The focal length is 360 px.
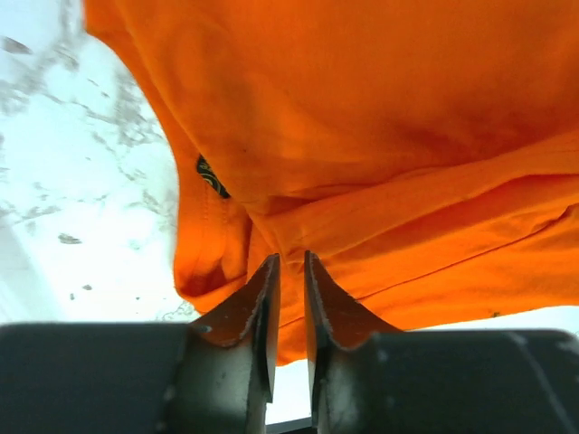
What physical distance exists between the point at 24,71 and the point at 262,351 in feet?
0.464

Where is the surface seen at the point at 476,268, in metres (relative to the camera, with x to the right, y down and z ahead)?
(0.114, 0.032, 0.221)

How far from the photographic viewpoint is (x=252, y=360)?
0.080 meters

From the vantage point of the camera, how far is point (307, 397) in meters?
0.289

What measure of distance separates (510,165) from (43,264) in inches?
9.43

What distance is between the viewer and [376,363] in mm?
41

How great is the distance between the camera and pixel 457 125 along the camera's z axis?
163mm

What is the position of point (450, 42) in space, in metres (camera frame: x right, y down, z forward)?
(0.063, -0.071, 0.142)

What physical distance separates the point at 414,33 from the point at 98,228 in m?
0.172

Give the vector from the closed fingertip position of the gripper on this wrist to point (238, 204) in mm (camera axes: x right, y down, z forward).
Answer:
(-25, -25, 18)

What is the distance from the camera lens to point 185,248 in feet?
0.582

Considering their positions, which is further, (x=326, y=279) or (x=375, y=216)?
(x=375, y=216)

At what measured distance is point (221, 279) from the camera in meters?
0.194

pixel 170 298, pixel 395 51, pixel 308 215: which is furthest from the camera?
pixel 170 298

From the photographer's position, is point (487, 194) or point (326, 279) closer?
point (326, 279)

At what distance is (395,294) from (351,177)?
9.9 centimetres

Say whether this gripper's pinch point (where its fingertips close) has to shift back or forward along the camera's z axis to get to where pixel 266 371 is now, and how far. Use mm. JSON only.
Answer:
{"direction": "back", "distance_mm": 38}

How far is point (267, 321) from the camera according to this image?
0.362ft

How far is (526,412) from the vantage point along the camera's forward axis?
2.9cm

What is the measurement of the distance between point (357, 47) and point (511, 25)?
0.065 meters

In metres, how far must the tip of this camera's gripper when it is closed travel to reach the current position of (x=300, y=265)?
0.033

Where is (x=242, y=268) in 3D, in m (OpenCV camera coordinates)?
(-0.028, 0.027, 0.189)

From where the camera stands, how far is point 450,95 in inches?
6.07

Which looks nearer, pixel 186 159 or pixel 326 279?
pixel 326 279

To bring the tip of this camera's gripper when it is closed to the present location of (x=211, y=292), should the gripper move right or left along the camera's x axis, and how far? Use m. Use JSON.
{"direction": "left", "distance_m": 0.044}

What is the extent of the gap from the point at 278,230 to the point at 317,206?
2.1cm

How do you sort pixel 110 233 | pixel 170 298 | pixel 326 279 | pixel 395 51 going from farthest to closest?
pixel 170 298
pixel 110 233
pixel 395 51
pixel 326 279
